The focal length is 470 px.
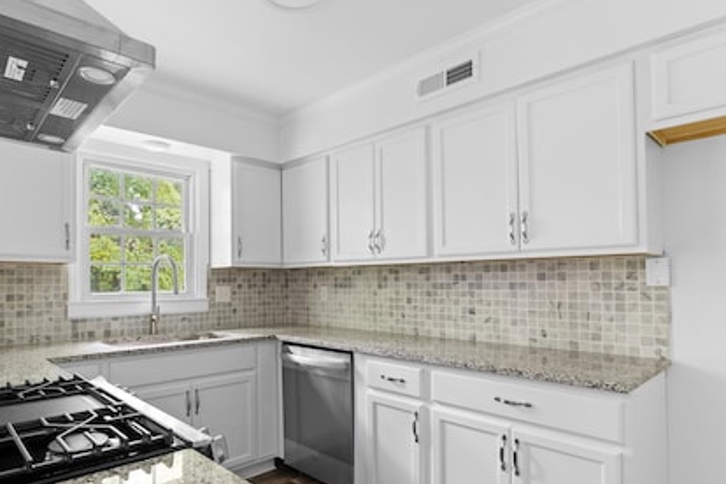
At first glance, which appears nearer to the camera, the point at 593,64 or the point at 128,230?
the point at 593,64

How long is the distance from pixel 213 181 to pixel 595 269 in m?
2.47

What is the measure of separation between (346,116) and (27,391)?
2.34m

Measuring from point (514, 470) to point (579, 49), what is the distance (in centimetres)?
172

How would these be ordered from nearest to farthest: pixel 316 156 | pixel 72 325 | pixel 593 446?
pixel 593 446, pixel 72 325, pixel 316 156

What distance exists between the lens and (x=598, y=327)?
227 cm

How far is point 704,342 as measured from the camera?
2.03m

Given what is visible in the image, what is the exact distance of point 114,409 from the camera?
107 centimetres

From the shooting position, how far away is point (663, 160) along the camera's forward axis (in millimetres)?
2166

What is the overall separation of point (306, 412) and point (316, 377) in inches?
9.9

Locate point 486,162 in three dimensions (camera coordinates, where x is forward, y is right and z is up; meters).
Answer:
(2.39, 0.57, 0.36)

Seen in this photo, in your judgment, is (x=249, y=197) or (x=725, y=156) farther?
(x=249, y=197)

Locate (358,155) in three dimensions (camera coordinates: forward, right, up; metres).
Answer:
(2.98, -0.05, 0.52)

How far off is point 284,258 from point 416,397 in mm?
1603

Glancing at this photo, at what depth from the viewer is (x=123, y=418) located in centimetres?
99

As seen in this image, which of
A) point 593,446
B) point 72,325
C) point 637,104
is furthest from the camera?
point 72,325

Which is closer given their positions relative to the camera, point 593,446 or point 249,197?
point 593,446

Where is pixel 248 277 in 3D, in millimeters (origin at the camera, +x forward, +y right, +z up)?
(3551, -912, -291)

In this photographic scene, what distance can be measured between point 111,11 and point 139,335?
1.83 m

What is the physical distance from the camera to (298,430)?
2.72m

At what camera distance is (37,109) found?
1.26 metres

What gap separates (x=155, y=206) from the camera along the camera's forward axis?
124 inches

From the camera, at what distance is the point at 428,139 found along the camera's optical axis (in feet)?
8.69
